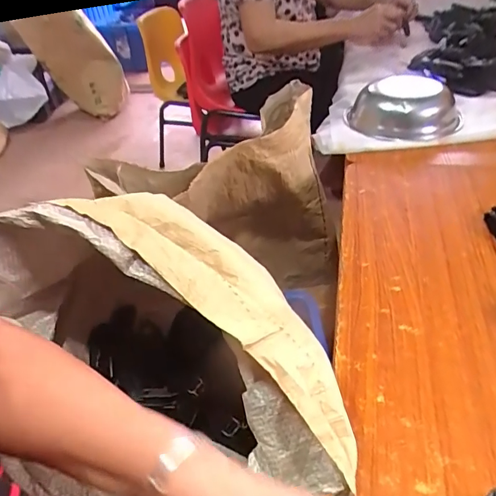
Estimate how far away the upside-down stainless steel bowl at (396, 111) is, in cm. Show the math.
Opposite edges: (344, 116), (461, 119)
Real span ≈ 21.2 cm
Apparent span = √((461 - 344)² + (119 - 116)²) = 117 px
Focal length ≈ 440 px
Depth = focal length × real span / apparent span = 440 × 21.2 / 117 = 79.7 cm
